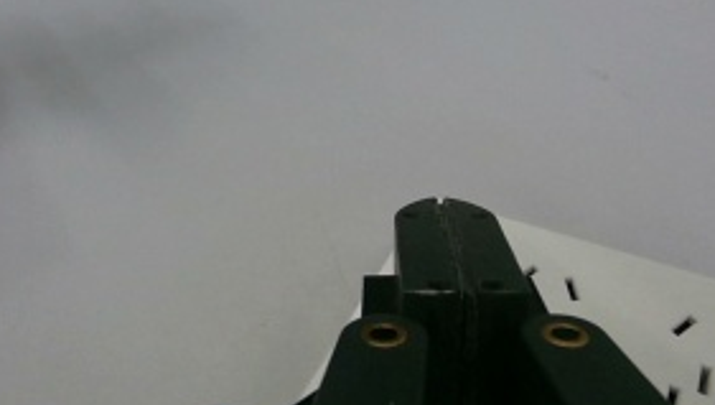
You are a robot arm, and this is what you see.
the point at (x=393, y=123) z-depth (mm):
259
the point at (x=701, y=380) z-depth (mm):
135
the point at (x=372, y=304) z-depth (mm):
89
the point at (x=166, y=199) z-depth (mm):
243
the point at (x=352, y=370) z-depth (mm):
66
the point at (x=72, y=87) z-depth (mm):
318
